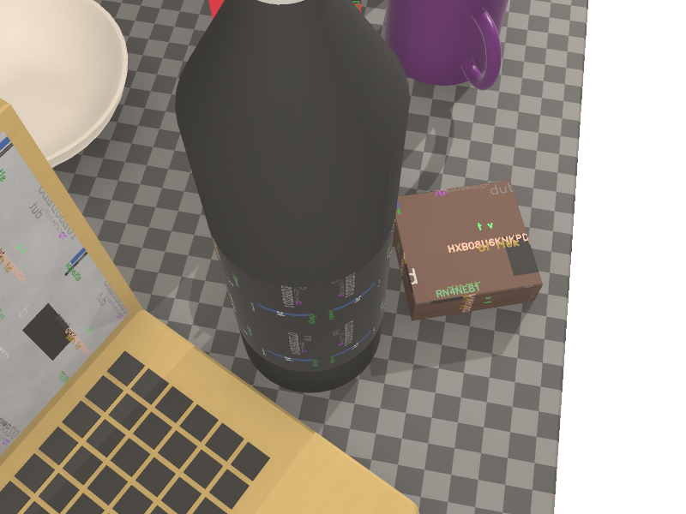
- What's the z-distance of the box at column 464, row 250 from the camera?
- Approx. 50.7 cm.
- Need to know how much deeper the mug at column 447, row 39 is than pixel column 369, row 288.
- Approx. 16.6 cm.
- Estimate depth: pixel column 424, row 251.
- Approx. 50.7 cm.
